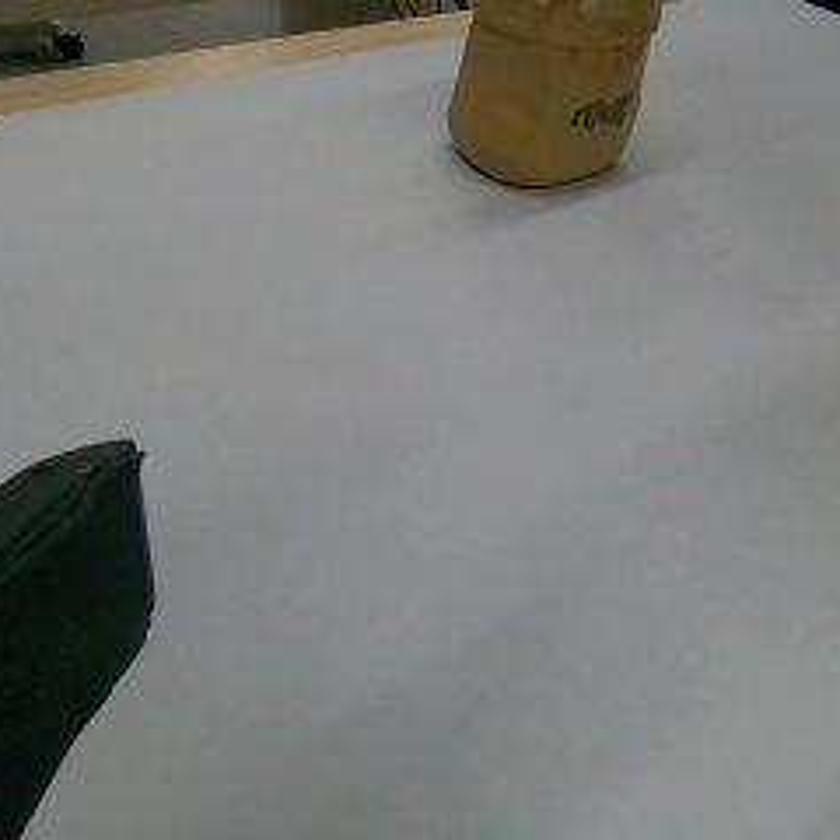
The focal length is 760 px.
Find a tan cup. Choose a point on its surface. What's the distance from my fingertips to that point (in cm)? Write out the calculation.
Where the fingertips would meet: at (502, 470), depth ≈ 11.4 cm
Tan cup: at (554, 96), depth ≈ 30.5 cm
Forward = object depth - fingertip depth = 30.5 - 11.4 = 19.1 cm
Right of the fingertips ≈ 3.7 cm
Down from the fingertips ≈ -13.8 cm
Straight-line distance = sqrt(forward^2 + right^2 + down^2) = sqrt(19.1^2 + 3.7^2 + (-13.8)^2) = 23.9 cm
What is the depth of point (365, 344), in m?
0.25
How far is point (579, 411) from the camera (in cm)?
23.5
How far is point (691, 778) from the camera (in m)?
0.16
